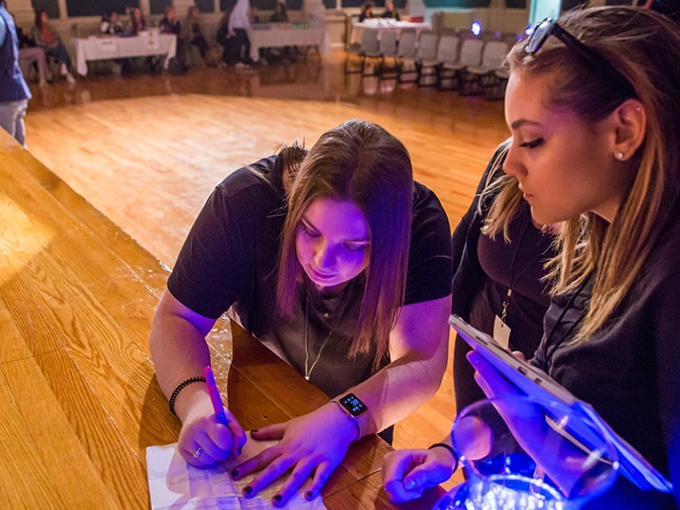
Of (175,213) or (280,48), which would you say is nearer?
(175,213)

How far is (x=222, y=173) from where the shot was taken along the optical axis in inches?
221

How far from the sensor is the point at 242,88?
9.85 m

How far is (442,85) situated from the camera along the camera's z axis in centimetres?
989

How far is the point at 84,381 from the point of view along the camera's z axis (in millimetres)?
1340

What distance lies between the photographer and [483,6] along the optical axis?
1511 centimetres

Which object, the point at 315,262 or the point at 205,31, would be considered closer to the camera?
the point at 315,262

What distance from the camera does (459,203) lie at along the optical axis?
476 centimetres

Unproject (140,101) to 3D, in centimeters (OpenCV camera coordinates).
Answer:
(-273, -210, 884)

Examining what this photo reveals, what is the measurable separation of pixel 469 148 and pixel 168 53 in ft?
21.6

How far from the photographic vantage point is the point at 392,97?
29.2 ft

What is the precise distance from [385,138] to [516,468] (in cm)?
62

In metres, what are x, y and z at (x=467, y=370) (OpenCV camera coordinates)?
(0.32, 0.29, 1.65)

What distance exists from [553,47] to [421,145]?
5623mm

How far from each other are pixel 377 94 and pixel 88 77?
501 centimetres

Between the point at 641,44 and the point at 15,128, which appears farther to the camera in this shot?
the point at 15,128

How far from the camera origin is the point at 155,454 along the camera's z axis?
1.11 m

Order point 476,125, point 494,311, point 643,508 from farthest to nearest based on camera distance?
point 476,125 > point 494,311 > point 643,508

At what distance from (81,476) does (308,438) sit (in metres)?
0.39

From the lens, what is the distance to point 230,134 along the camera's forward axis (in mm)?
6971

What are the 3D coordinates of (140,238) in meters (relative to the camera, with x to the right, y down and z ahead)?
(-1.27, -0.11, 4.10)

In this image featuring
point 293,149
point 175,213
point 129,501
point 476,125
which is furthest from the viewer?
point 476,125

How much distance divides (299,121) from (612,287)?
22.5 ft
